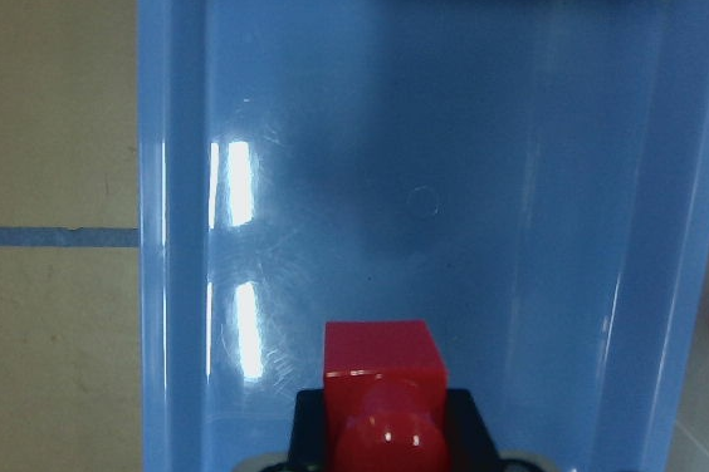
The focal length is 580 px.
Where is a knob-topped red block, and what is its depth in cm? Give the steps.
Location: (382, 367)
Endpoints: (327, 418), (443, 416)
Size in the image = sqrt((443 - 327)^2 + (418 - 416)^2) = 116 px
Real size ≈ 2.9 cm
Depth = focal length * real size / size in the image = 580 * 2.9 / 116 = 14.5 cm
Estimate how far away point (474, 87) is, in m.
0.284
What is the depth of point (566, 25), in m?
0.279
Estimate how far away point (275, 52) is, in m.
0.276
